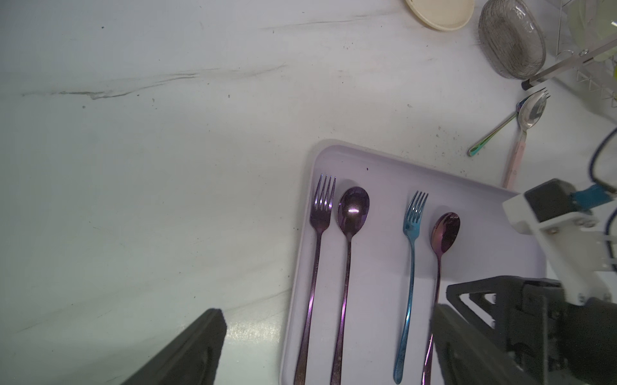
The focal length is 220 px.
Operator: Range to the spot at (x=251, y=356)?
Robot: ~216 mm.
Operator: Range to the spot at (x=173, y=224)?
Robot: ~210 mm.
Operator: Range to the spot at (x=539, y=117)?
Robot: ~376 mm.
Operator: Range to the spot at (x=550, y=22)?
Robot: ~436 mm.
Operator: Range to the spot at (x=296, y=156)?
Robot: ~253 mm.
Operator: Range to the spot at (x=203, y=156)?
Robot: ~225 mm.
